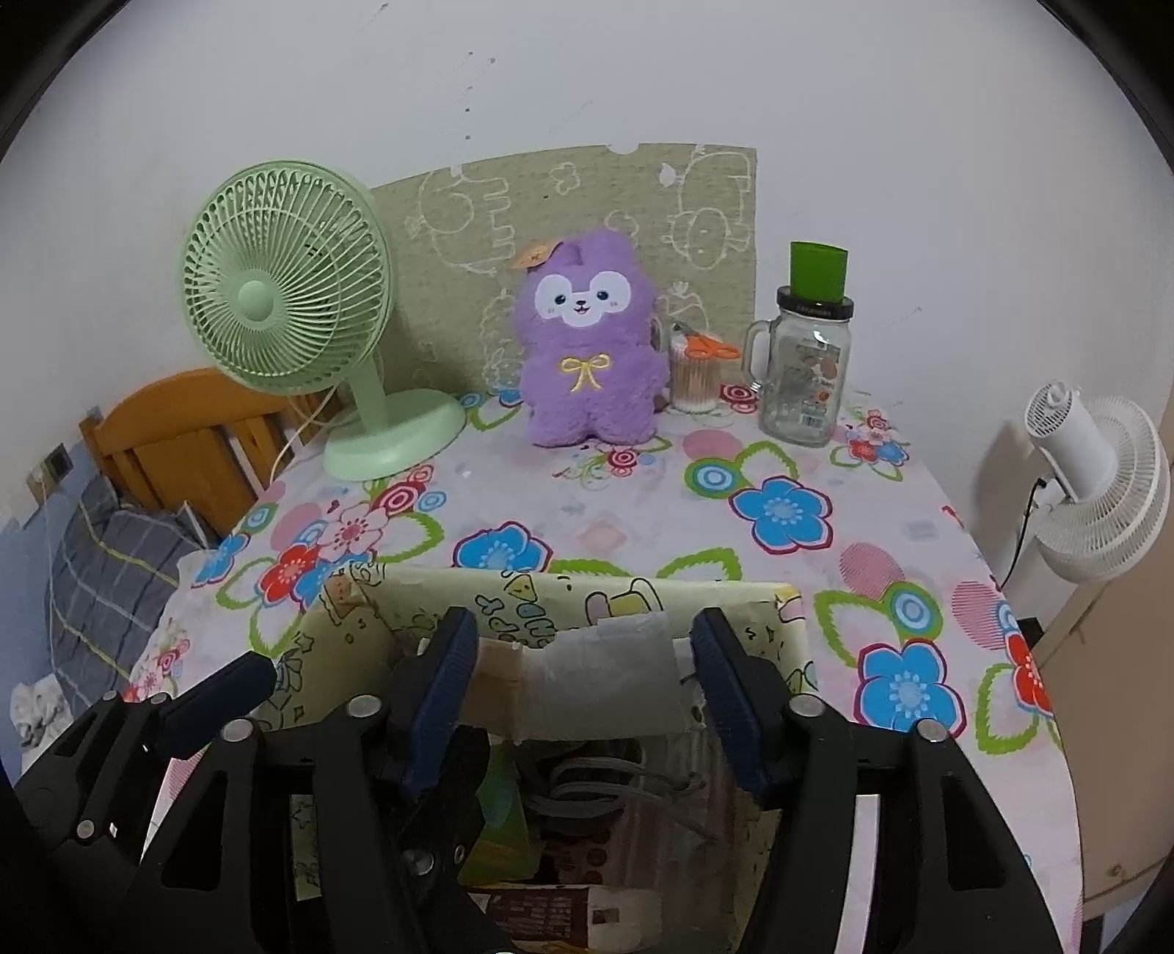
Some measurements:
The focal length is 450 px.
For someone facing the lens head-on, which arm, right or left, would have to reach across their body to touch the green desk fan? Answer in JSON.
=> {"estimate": "left"}
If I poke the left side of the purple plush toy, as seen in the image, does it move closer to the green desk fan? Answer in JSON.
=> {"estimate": "no"}
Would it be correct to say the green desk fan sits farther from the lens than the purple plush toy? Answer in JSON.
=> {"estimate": "no"}
